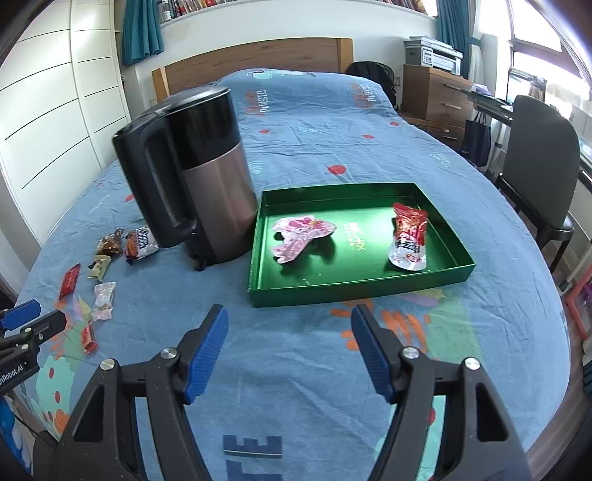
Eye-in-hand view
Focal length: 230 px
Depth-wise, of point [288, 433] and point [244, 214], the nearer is point [288, 433].
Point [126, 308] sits 28 cm from the camera.
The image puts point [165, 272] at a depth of 32 cm.
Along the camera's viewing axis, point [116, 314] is 27 cm out.
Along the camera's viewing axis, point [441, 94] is 109 cm out.
